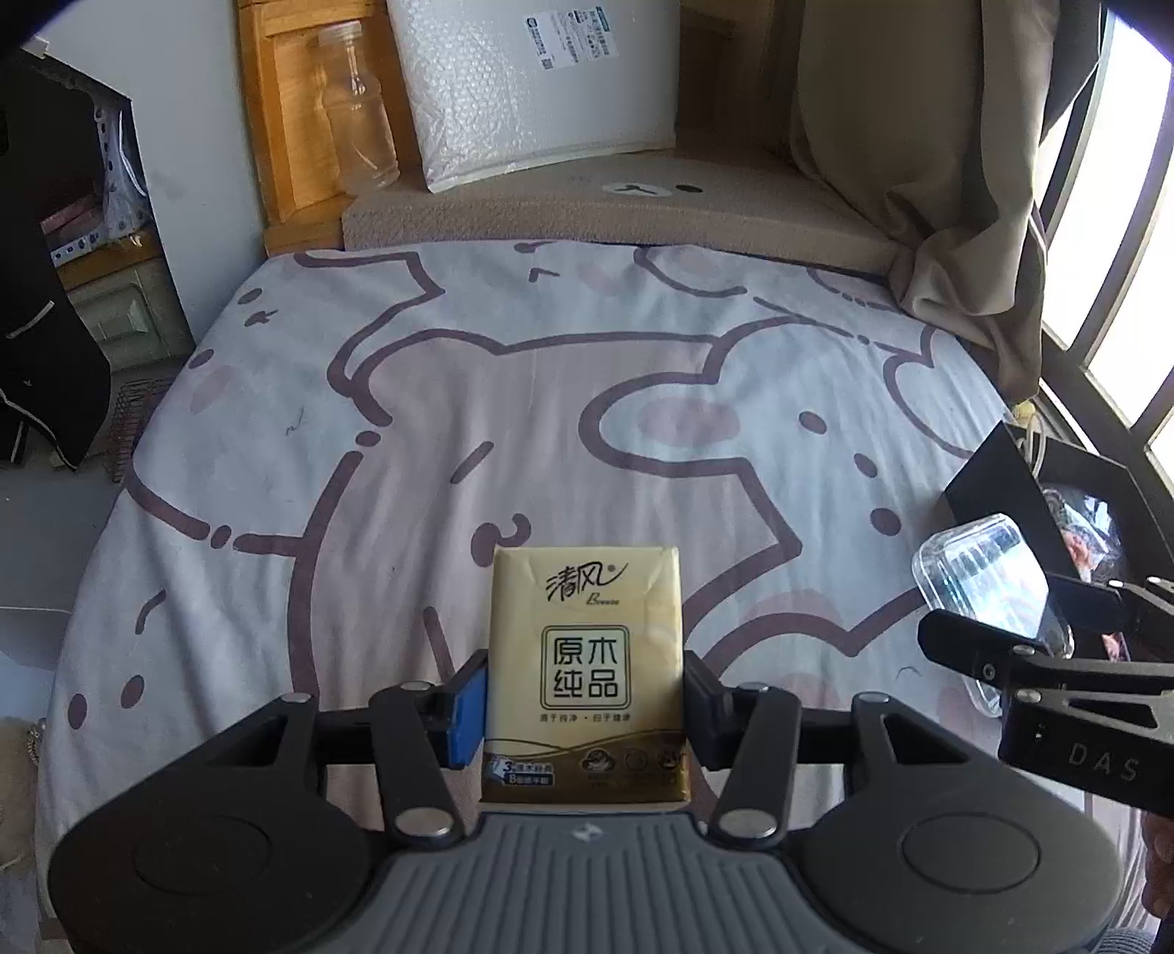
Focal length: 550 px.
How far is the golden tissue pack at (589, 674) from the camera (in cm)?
13.7
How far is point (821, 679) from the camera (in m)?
0.226
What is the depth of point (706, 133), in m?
0.696
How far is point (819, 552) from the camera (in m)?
0.267
